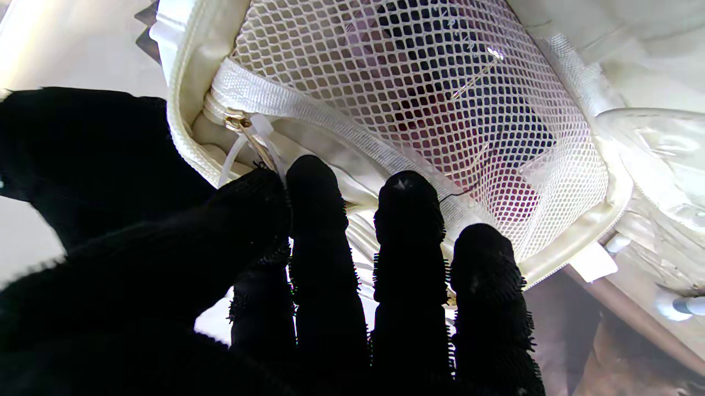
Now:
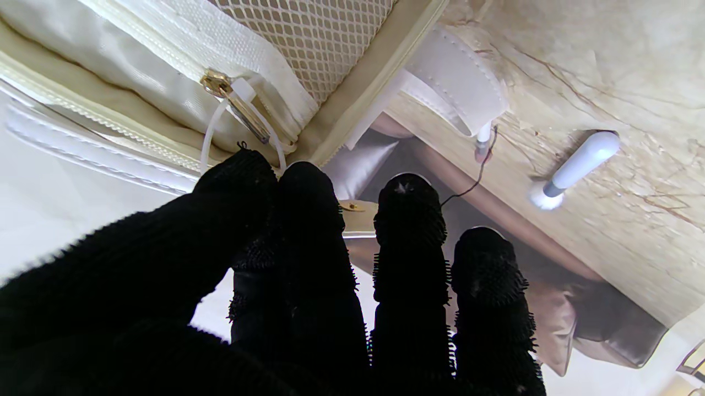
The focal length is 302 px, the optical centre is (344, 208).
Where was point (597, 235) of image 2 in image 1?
out of view
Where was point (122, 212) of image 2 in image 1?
hidden
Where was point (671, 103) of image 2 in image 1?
out of view
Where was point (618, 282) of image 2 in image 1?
out of view
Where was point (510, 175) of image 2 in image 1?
[632, 273]
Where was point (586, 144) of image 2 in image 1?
out of view
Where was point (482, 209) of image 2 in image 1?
[589, 289]
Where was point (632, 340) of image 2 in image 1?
out of view
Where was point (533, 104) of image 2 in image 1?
[681, 256]
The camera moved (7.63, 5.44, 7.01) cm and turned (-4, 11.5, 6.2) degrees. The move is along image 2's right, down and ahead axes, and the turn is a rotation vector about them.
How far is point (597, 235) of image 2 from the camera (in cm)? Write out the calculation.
Match in image 1: out of view, so can't triangulate
Estimated depth ≈ 32.2 cm
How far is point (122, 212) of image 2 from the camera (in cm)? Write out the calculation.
Match in image 1: hidden, so can't triangulate
Estimated depth ≈ 44.4 cm
